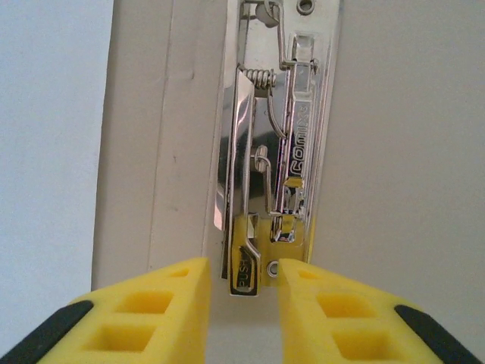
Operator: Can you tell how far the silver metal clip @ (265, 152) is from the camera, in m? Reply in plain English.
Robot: I'd estimate 0.096 m.
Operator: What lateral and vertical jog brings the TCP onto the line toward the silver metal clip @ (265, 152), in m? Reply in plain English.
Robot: Move 0.006 m to the right and 0.033 m up to align with the silver metal clip @ (265, 152).
